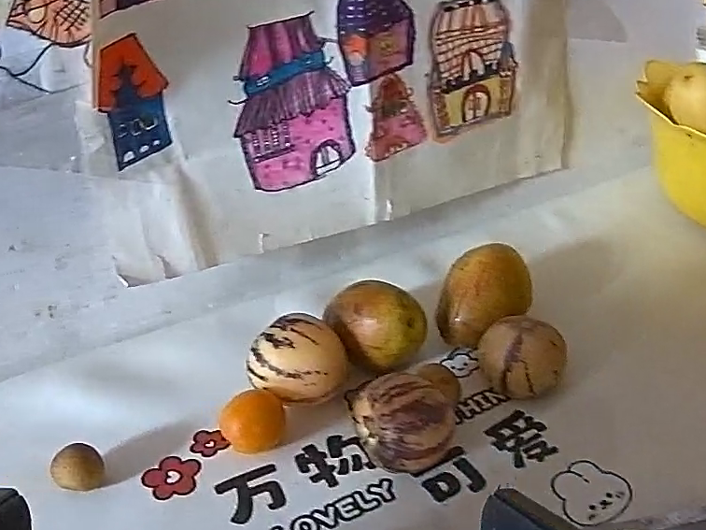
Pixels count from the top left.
Turn the picture a full 360 degrees. Is the small orange at pixel (249, 419) now to the left or right of the brown fruit at pixel (379, 322)?

Left

If a text caption were centered exactly between the small orange at pixel (249, 419) and the brown fruit at pixel (379, 322), on which side of the caption would the small orange at pixel (249, 419) be: right or left?

Left

